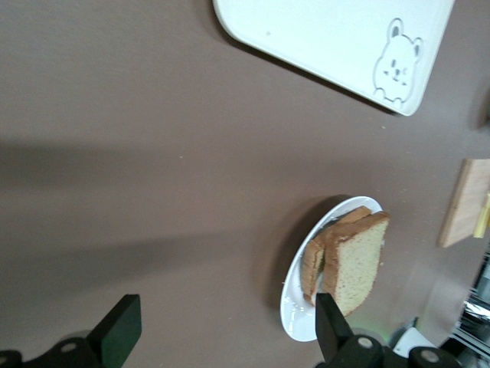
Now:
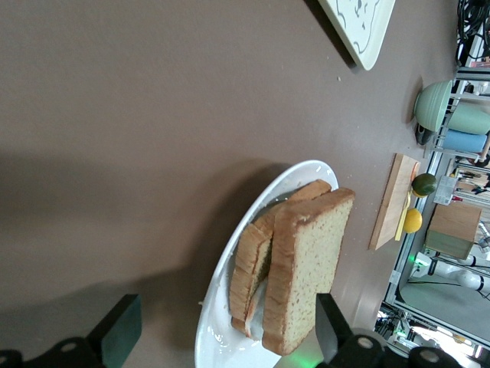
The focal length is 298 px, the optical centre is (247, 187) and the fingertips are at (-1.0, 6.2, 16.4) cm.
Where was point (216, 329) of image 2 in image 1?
[293, 299]
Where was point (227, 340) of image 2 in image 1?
[300, 307]
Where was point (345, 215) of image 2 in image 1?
[382, 231]
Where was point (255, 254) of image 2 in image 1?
[314, 257]
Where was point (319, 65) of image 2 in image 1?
[362, 126]
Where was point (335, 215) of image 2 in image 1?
[371, 232]
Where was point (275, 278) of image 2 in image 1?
[327, 271]
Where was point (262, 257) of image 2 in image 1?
[319, 258]
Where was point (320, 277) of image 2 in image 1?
[362, 272]
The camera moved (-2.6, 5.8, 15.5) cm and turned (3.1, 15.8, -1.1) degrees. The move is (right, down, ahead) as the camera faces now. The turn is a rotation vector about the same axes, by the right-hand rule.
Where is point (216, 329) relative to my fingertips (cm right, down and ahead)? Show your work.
Match in image 1: (293, 299)
Lens distortion: small, but the shift is too small to rely on once the turn is undone
Depth by eye ≈ 23.3 cm
Right of the camera = (x − centre x) × depth / focal length = (216 − 247) × 23.3 / 298 = -2.4 cm
Down from the camera = (y − centre y) × depth / focal length = (329 − 187) × 23.3 / 298 = 11.1 cm
Offset = (right, down, depth) − fingertips = (-2.4, 11.1, 23.3) − (-1.0, 6.2, 16.4) = (-1.4, 4.9, 6.9) cm
Between the fingers? no
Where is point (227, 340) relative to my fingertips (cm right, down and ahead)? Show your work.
Match in image 1: (300, 307)
Lens distortion: small, but the shift is too small to rely on once the turn is undone
Depth by eye ≈ 25.2 cm
Right of the camera ≈ -1.7 cm
Down from the camera ≈ 13.1 cm
Offset = (right, down, depth) − fingertips = (-1.7, 13.1, 25.2) − (-1.0, 6.2, 16.4) = (-0.7, 6.9, 8.8) cm
Between the fingers? no
